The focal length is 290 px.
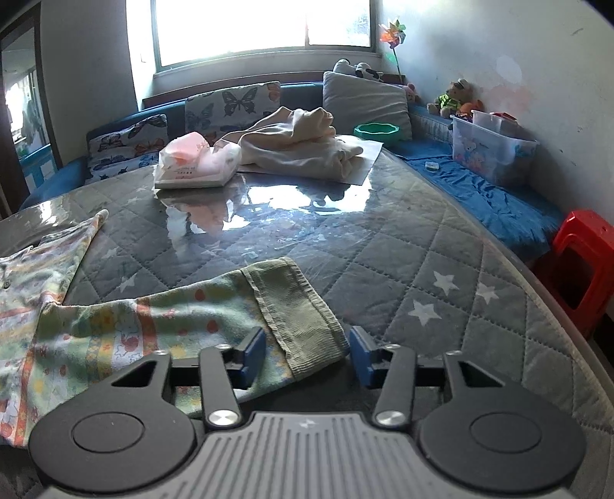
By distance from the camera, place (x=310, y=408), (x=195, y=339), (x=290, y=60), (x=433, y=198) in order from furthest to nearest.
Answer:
(x=290, y=60) > (x=433, y=198) > (x=195, y=339) > (x=310, y=408)

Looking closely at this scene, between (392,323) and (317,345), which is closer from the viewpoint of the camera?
(317,345)

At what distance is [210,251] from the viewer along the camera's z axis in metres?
0.253

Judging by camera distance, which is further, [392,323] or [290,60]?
[290,60]

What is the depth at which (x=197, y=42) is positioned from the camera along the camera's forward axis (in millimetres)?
1853

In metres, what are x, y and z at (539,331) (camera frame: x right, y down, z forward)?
(0.177, 0.049, 0.159)

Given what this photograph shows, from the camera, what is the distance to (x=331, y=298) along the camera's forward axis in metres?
0.202

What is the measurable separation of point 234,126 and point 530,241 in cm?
163.9

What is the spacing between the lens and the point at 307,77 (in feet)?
6.304

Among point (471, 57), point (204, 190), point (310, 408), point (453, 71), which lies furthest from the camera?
point (453, 71)

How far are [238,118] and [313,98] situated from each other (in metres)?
0.512

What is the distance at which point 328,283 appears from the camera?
21.4cm

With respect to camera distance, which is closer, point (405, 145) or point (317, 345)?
point (317, 345)

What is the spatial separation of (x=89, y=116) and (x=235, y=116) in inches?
45.60

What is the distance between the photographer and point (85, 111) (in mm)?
1361

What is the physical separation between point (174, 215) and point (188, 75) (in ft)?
7.771

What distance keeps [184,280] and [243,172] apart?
0.238 metres

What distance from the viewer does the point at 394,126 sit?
1.596m

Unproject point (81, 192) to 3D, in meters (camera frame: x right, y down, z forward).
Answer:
(-0.483, -0.158, 0.454)

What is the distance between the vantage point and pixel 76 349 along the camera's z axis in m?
0.155

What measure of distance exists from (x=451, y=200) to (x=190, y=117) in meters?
1.714

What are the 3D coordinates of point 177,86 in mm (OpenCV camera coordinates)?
(-1106, -1526, 1902)

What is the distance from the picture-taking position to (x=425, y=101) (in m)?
1.752
